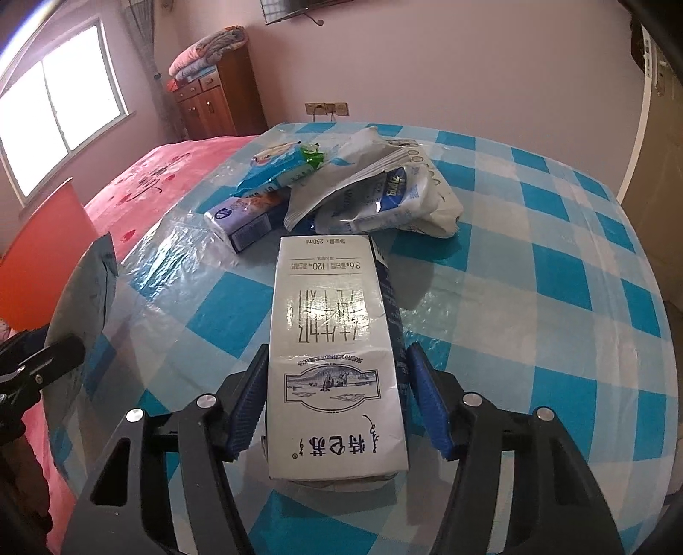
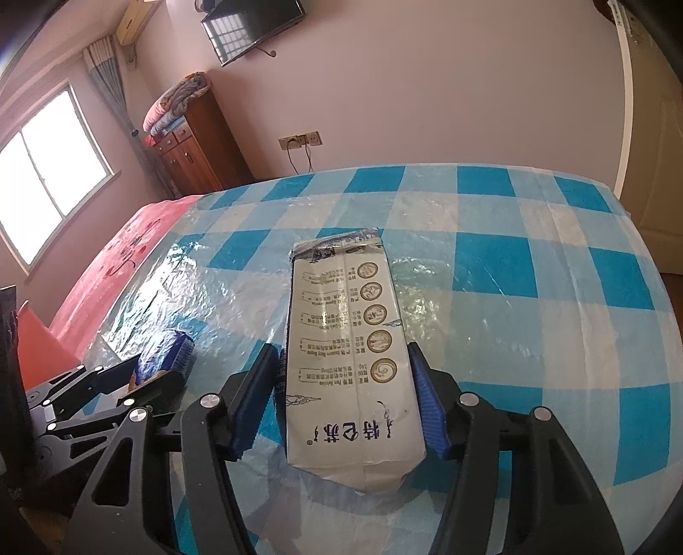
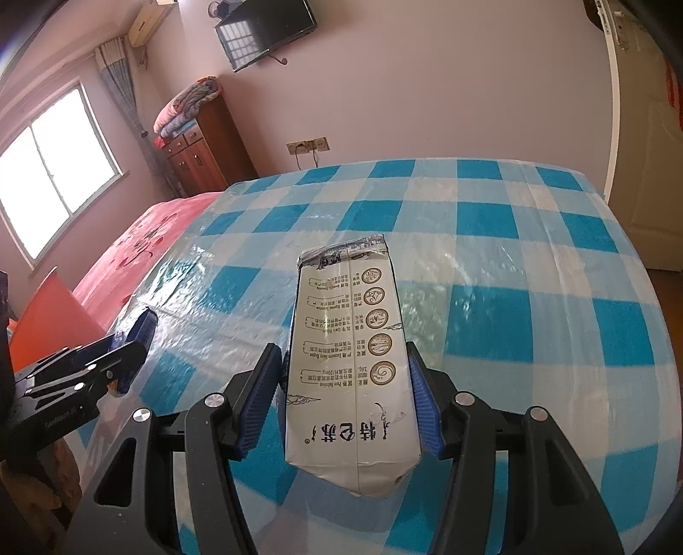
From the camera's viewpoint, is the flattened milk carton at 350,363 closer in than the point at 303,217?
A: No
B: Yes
B
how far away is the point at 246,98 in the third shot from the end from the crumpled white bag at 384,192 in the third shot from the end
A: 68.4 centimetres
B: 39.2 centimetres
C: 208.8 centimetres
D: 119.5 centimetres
C
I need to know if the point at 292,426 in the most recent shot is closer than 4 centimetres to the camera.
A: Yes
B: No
B
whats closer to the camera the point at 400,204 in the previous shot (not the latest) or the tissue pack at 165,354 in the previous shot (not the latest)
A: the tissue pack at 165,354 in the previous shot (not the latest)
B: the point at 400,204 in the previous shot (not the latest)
A
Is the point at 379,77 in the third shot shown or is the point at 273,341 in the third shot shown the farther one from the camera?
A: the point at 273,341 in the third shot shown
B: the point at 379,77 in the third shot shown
B
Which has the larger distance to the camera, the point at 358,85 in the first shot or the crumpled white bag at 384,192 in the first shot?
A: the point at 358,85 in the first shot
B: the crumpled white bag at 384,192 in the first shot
A
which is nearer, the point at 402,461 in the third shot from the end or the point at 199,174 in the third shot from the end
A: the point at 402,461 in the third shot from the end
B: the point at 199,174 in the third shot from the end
A
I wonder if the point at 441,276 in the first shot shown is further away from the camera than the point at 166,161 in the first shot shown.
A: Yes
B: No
B
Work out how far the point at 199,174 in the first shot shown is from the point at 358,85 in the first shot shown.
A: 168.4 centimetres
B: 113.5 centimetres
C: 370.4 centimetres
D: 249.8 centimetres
B
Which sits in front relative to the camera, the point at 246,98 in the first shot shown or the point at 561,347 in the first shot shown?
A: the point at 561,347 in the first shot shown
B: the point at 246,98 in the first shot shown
A
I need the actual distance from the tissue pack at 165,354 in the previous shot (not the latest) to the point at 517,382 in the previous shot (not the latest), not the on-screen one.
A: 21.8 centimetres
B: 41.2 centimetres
A
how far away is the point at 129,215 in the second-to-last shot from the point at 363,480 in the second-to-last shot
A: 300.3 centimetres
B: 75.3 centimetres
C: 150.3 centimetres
A
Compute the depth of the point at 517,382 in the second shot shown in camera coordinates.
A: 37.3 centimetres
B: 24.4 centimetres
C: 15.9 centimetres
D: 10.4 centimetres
D
